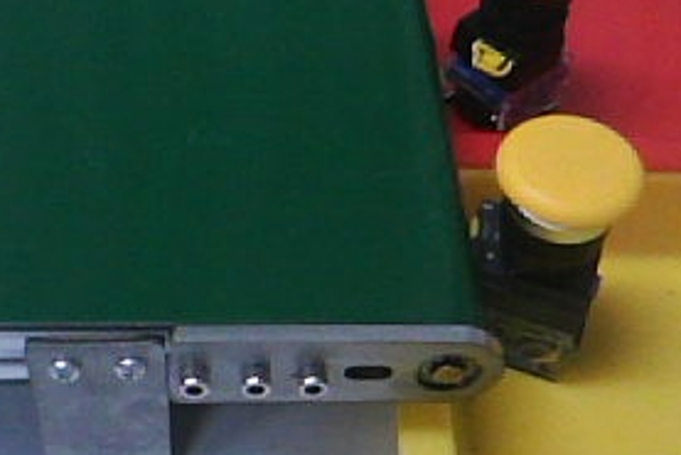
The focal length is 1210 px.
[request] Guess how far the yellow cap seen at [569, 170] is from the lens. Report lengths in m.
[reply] 0.311 m.
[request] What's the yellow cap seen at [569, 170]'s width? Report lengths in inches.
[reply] 1.4 in.
